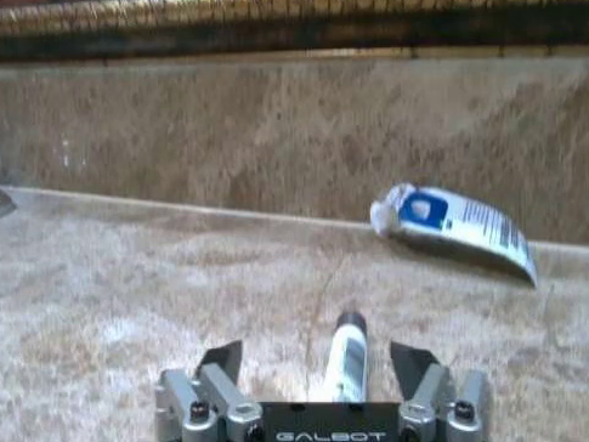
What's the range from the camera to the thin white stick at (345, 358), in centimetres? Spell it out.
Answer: twenty-two centimetres
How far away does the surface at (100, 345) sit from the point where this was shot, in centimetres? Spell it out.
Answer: twenty-eight centimetres
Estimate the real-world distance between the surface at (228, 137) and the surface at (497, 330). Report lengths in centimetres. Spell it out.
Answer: thirty centimetres
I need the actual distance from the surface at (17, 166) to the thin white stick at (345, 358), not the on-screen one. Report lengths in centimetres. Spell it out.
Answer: fifty-four centimetres
